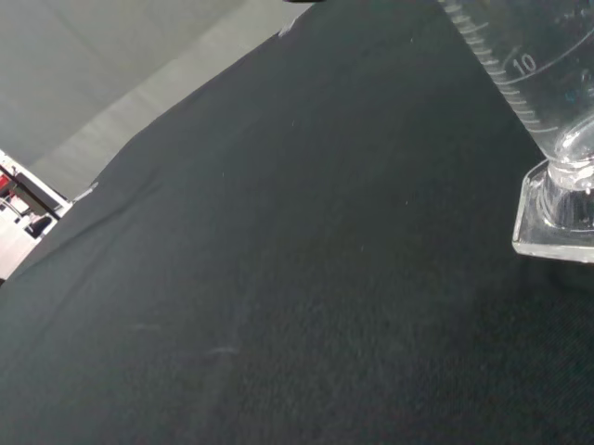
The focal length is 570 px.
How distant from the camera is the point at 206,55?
70.86 inches

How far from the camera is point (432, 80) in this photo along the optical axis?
0.29 meters

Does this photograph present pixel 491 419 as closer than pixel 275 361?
Yes

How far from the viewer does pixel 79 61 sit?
6.170 feet

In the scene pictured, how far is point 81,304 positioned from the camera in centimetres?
40.3

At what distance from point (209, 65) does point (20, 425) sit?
1638 millimetres

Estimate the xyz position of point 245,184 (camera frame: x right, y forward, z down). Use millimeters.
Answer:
(-35, 367, -26)

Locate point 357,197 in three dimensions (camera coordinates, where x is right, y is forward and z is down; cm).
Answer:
(2.6, 25.0, -1.1)

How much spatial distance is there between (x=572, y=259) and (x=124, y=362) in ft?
0.71

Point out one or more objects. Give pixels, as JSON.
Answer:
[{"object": "cylinder", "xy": [548, 140]}]

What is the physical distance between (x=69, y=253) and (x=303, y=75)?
0.29 metres

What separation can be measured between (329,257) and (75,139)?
2.09 metres

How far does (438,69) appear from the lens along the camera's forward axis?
29.9 centimetres

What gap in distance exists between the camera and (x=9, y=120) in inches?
82.37

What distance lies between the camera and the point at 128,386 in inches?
10.21

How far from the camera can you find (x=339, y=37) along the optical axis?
497mm

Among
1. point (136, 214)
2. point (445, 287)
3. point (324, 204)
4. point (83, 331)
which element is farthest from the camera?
point (136, 214)

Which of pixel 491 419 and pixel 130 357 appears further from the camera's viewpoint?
pixel 130 357
